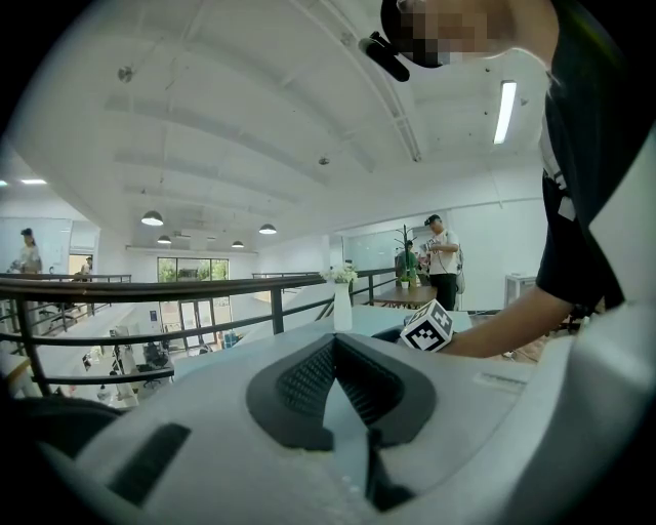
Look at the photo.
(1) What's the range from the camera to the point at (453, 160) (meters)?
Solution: It's 2.659 m away.
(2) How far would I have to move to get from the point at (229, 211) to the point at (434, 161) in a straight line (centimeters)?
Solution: roughly 701.4 cm
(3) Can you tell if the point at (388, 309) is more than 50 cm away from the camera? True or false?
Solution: True.
